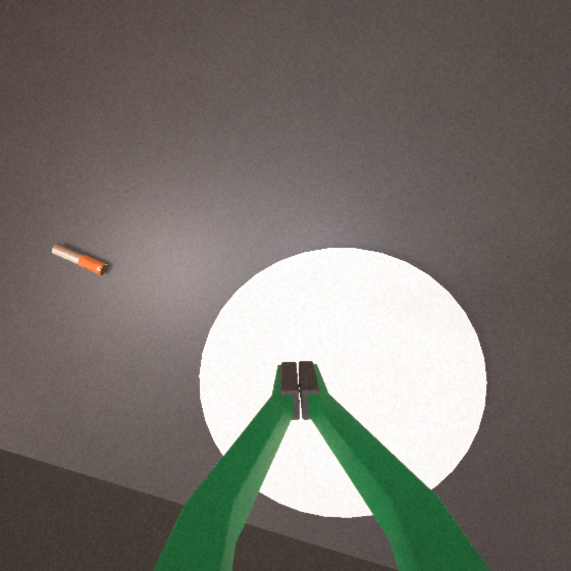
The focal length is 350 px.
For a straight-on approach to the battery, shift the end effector 17.5 cm left and 4.0 cm up.
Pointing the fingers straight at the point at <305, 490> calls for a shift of 1.2 cm right and 15.9 cm down.
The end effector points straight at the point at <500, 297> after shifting 16.7 cm right and 1.1 cm up.
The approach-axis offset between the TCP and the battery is 13.6 cm.
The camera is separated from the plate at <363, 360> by 29.4 cm.
